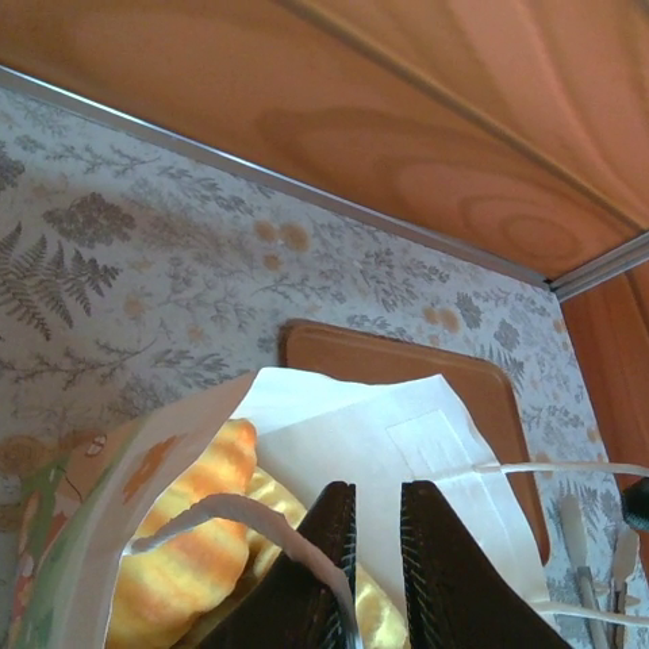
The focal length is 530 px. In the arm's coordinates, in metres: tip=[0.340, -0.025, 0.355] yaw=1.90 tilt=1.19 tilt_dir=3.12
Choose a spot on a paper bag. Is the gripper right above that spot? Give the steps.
Paper bag: at (434, 436)
Going straight down, the gripper lands at: (8, 622)
Offset right in the picture: about 0.120 m
Offset up in the picture: about 0.074 m
Picture right, in the arm's axes = (cos(yaw), sin(yaw)) = (cos(1.90), sin(1.90)) = (-0.323, 0.946)
Picture up, in the arm's axes = (-sin(yaw), cos(yaw)) = (-0.946, -0.323)
Move = offset right * picture right + offset up * picture up = 0.120 * (-0.323, 0.946) + 0.074 * (-0.946, -0.323) = (-0.109, 0.090) m
Goal = tip + move = (0.340, -0.025) + (-0.109, 0.090) = (0.231, 0.065) m
Distance to move = sqrt((-0.109)^2 + 0.090^2) = 0.141 m
Lined up (within 0.02 m)? 0.141 >= 0.02, so no
